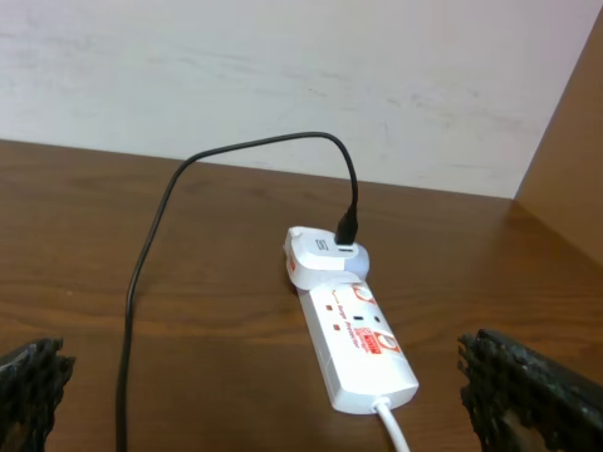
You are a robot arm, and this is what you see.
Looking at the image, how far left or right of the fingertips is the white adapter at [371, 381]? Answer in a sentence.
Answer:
The left/right gap between the gripper fingers and the white adapter at [371, 381] measures 3.1 inches to the right.
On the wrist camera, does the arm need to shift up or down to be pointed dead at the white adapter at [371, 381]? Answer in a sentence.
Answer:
Pointing the TCP at the white adapter at [371, 381] means moving it in the image down.
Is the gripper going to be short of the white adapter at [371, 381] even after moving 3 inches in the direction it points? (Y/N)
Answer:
Y
